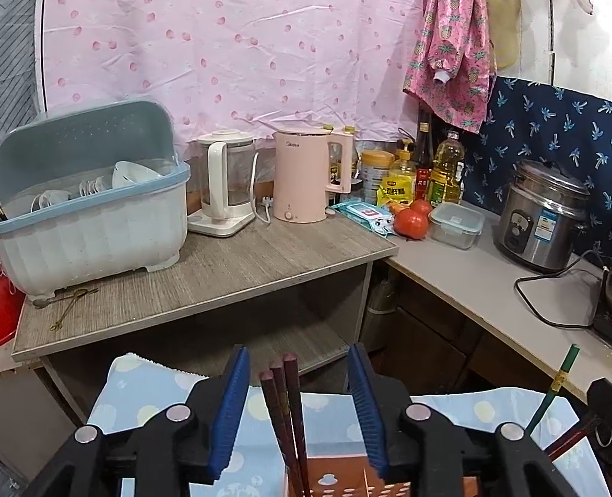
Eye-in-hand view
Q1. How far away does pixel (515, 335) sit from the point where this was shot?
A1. 0.494 m.

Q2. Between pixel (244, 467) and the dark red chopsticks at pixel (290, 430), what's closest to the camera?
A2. The dark red chopsticks at pixel (290, 430).

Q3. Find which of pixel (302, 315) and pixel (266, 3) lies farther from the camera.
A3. Pixel (302, 315).

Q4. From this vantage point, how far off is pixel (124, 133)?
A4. 0.583 m.

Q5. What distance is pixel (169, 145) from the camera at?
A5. 0.590 m.

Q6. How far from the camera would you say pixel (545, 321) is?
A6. 0.523 m.

